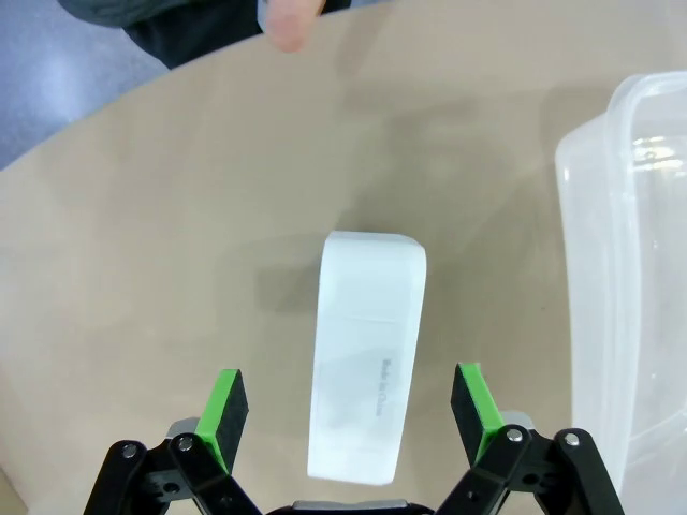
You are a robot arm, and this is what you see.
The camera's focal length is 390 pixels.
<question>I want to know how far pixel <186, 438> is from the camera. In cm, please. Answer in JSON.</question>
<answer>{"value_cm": 9}</answer>
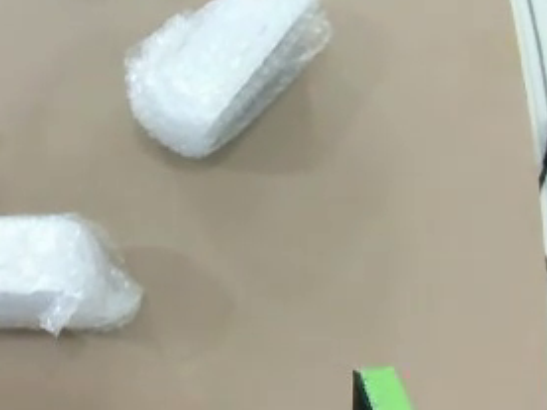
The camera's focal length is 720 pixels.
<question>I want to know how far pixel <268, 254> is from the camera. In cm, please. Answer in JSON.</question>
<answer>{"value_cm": 50}</answer>
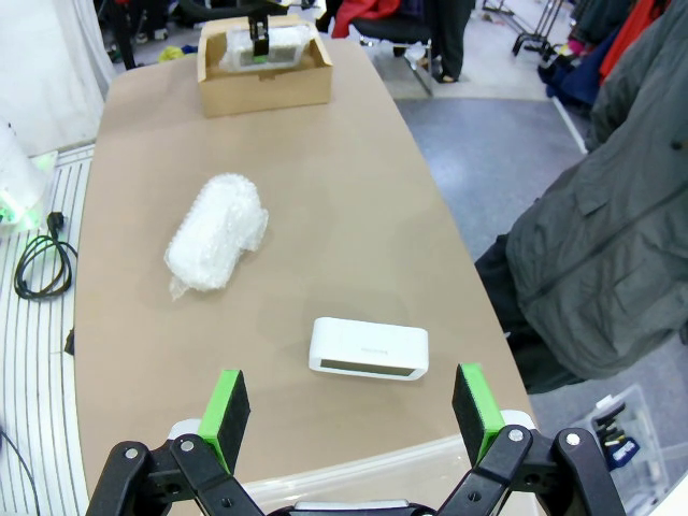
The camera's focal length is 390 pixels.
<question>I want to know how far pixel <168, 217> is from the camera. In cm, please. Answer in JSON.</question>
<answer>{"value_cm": 56}</answer>
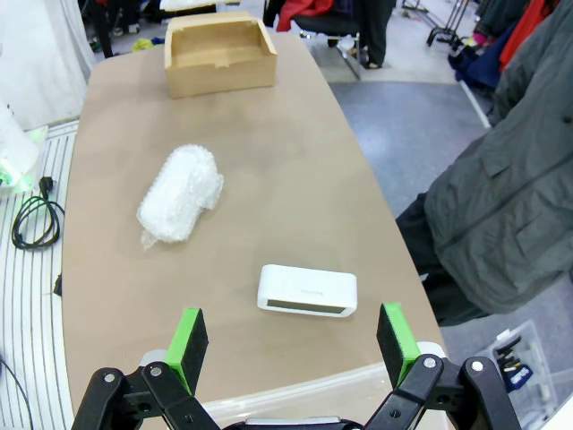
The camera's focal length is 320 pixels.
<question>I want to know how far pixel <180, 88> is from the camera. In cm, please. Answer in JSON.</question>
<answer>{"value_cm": 65}</answer>
